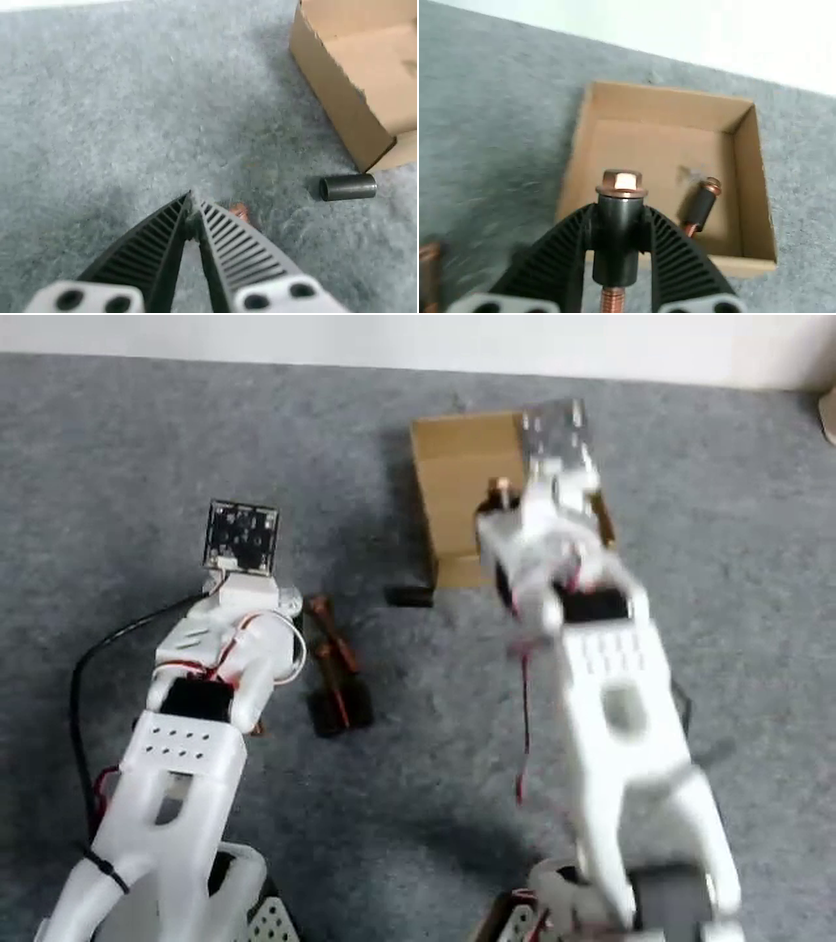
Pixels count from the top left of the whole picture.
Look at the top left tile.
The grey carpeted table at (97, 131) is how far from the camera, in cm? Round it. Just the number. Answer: 25
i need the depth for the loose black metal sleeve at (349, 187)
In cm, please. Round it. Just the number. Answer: 20
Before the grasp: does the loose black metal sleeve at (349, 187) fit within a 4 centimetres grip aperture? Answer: yes
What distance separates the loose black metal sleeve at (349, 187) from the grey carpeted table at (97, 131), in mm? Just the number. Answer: 205
